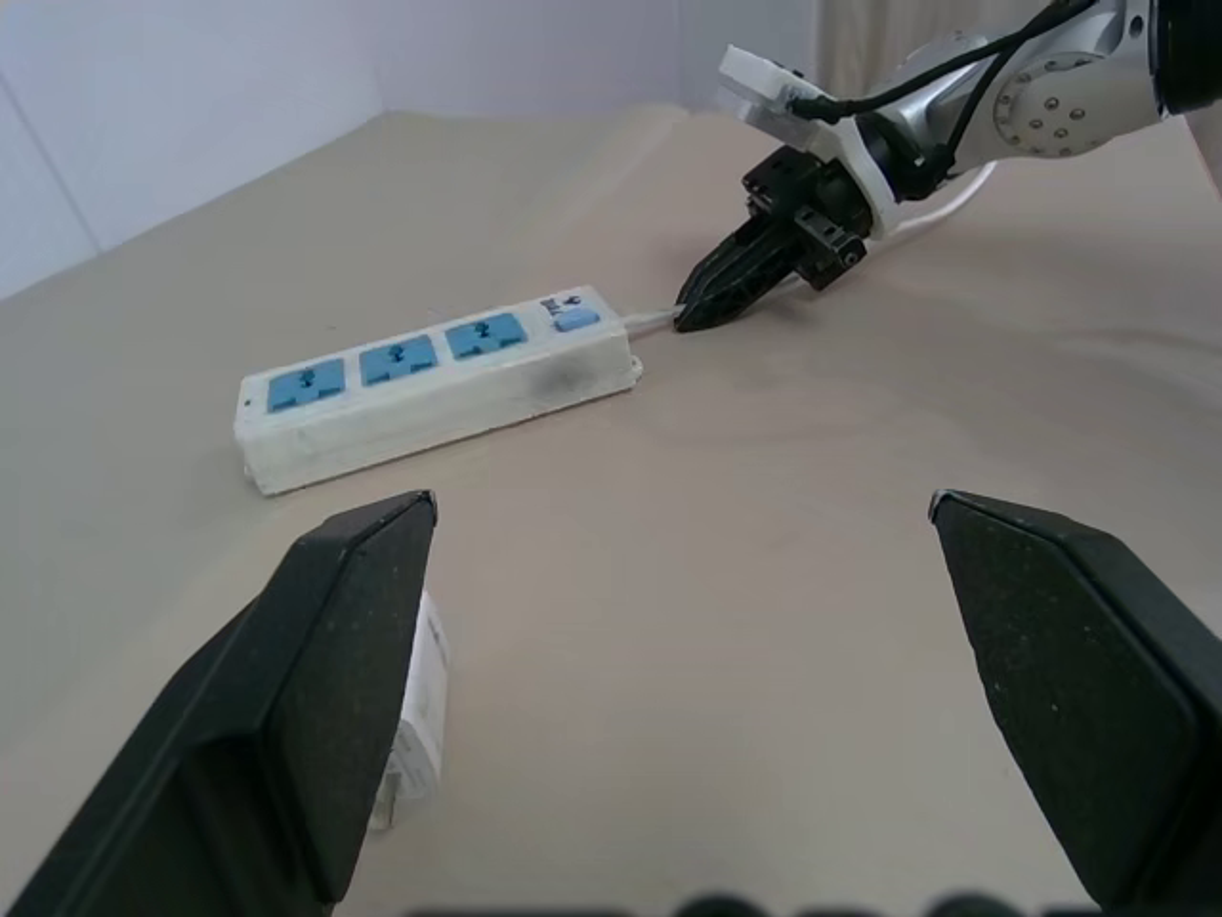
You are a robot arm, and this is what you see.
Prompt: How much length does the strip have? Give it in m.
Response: 0.170

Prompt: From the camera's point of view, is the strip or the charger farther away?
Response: strip

